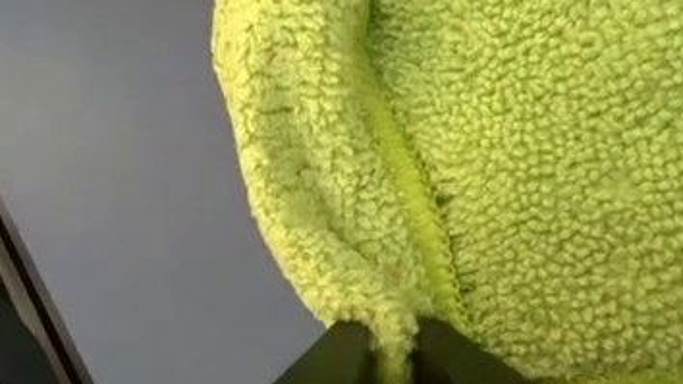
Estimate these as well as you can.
<question>Is the towel seen at 583,89 within a radius of 2.5 centimeters around the gripper fingertips? Answer yes or no.</question>
<answer>no</answer>
